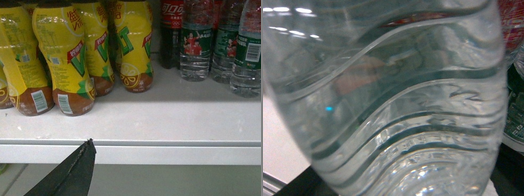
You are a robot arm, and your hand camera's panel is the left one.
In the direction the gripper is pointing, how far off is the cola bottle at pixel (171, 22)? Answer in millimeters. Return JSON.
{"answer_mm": 420}
